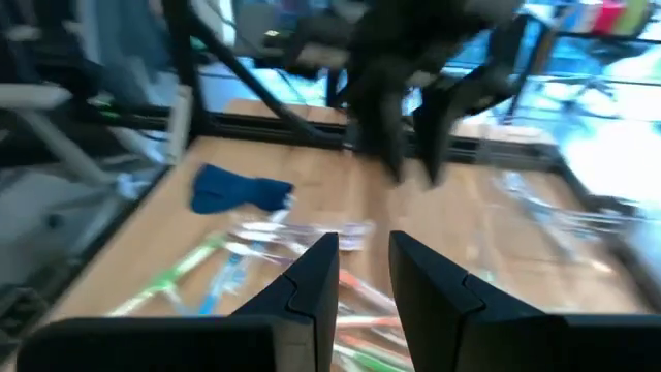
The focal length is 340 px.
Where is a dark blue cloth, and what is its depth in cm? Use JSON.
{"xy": [238, 191], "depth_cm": 54.2}
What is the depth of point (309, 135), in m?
0.677
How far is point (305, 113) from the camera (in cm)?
79.2
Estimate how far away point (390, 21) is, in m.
0.231
